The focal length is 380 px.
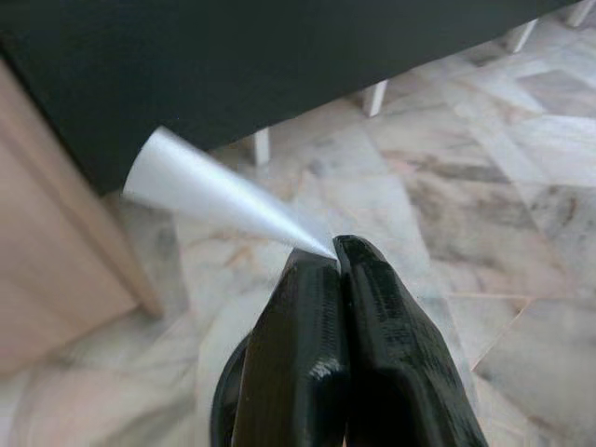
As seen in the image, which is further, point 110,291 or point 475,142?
point 475,142

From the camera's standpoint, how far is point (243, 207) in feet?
0.27

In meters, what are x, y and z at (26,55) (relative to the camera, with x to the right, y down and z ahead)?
(-0.312, -0.188, 0.433)

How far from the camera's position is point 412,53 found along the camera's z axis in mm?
834

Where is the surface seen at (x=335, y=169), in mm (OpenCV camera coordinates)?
(92, -127, 968)

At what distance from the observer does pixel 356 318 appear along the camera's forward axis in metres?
0.07

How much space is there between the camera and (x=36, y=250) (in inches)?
17.29

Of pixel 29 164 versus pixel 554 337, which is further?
pixel 554 337

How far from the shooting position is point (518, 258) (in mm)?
851

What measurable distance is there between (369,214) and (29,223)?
0.67 meters

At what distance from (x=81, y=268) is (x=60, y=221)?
0.322 ft

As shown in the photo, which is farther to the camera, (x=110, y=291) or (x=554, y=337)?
(x=554, y=337)

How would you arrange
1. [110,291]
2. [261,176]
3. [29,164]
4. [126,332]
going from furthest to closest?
[261,176] > [126,332] > [110,291] > [29,164]

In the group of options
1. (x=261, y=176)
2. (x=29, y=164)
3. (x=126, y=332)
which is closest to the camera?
(x=29, y=164)

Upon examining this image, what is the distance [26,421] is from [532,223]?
1101 millimetres

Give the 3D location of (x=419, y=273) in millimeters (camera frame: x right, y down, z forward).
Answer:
(261, 117, 821)

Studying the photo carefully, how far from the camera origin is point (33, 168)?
36.9 centimetres

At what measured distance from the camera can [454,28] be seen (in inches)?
33.52

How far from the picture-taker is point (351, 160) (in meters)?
0.99

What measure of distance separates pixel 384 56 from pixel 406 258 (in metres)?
0.44

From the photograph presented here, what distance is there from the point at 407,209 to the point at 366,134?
260 millimetres

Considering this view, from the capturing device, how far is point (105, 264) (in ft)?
1.72

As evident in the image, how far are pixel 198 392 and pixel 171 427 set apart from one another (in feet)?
0.23
